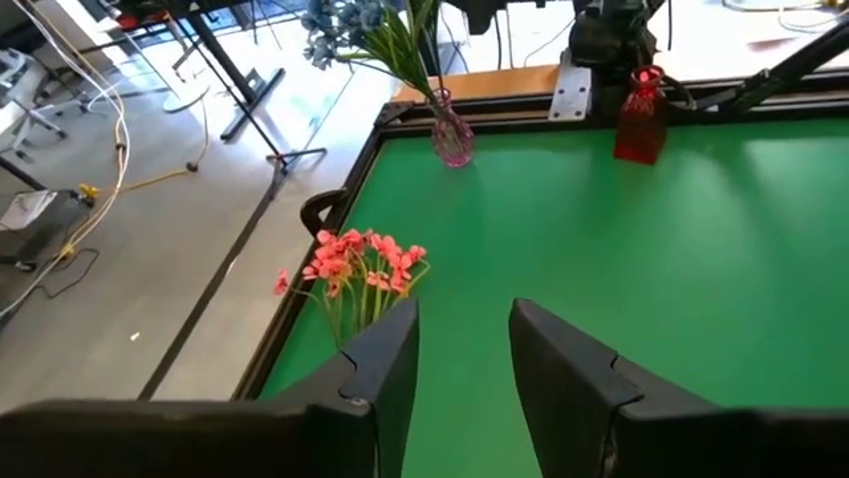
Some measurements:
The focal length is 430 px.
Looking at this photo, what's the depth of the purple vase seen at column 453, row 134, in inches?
Around 23.4 in.

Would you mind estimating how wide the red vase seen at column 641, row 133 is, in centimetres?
Around 5.4 cm.

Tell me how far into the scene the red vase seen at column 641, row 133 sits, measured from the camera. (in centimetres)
Around 51.4 cm.

